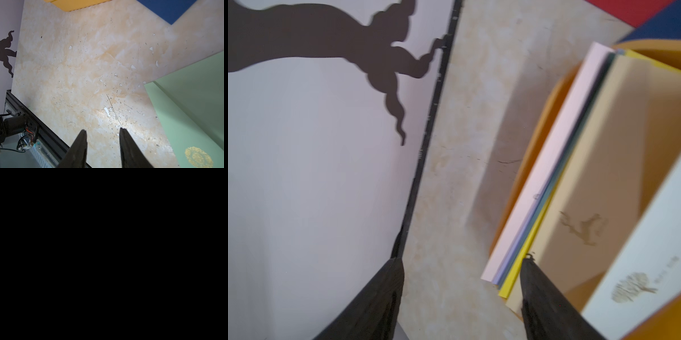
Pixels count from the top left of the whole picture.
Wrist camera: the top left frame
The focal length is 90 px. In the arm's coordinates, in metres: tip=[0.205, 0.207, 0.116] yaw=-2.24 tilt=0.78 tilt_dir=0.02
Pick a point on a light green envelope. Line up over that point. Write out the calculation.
Light green envelope: at (197, 108)
Spot straight below the gripper: (132, 114)
Offset right in the image: about 0.093 m
Offset up in the image: about 0.018 m
Image right, in the arm's axes = (cos(yaw), sin(yaw)) = (cos(-2.24), sin(-2.24)) = (-0.620, -0.784)
Image up, in the arm's axes = (-sin(yaw), cos(yaw)) = (0.784, -0.620)
Move = offset right * image right + offset up * image up = 0.093 * (-0.620, -0.784) + 0.018 * (0.784, -0.620) = (-0.044, -0.084) m
Target = tip + move = (0.205, 0.207) + (-0.044, -0.084) = (0.161, 0.123) m
Distance to move = sqrt((-0.044)^2 + (-0.084)^2) = 0.095 m
Lined up before the move (within 0.02 m)? 0.095 >= 0.02, so no
